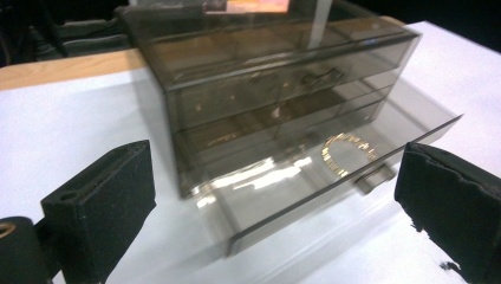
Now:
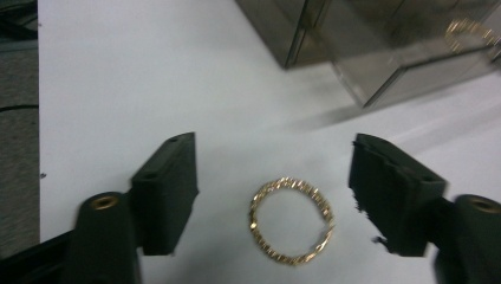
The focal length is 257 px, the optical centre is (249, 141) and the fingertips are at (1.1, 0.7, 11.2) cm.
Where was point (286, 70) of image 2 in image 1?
[184, 199]
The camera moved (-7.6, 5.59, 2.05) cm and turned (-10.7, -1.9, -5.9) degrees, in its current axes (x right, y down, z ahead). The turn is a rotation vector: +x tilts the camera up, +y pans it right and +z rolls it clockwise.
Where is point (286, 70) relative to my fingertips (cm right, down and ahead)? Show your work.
Same point in image 1: (184, 199)
Lens distortion: small
With the camera's turn undone = (184, 199) rotated by (10.7, 1.9, 5.9) degrees = (191, 144)
Shift in x = 191 - 286 = -95 px
Pixels from centre = 191 - 249 = -58 px
Depth = (focal length * move right - pixels from centre * move ahead) / shift = (257 * (-7.6) - (-58) * 2.05) / (-95) = (-1953.2 - (-118.9)) / (-95) = -1834.3 / (-95) = 19.3 cm
Right of the camera = (x - centre x) * depth / focal length = (286 - 249) * 19.3 / 257 = 2.8 cm
Down from the camera = (y - centre y) * depth / focal length = (70 - 141) * 19.3 / 257 = -5.3 cm
From the fingertips = (right, down, depth) - fingertips = (2.8, -5.3, 19.3) - (1.1, 0.7, 11.2) = (1.7, -6.0, 8.1) cm
Would the fingertips close on that exact spot? no
